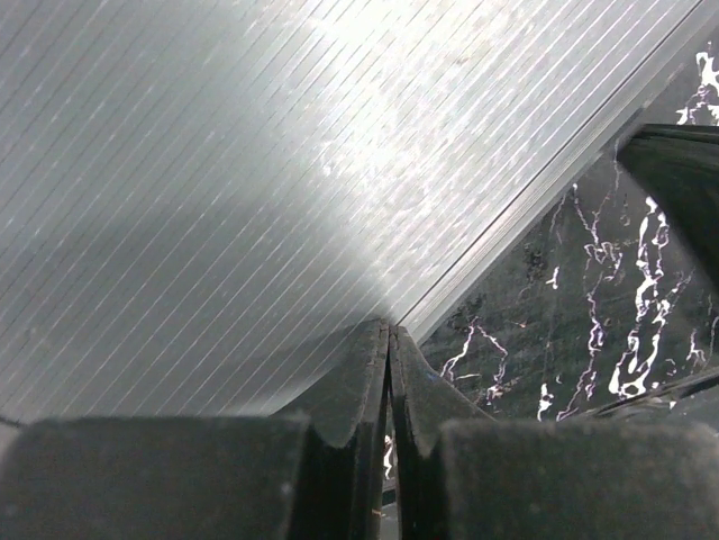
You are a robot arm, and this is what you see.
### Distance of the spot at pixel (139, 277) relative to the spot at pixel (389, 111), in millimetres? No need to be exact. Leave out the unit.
73

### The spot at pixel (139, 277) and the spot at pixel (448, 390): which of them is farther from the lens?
spot at pixel (139, 277)

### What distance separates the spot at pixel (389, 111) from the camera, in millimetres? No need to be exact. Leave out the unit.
121

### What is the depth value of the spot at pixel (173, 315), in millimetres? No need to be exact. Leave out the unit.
127

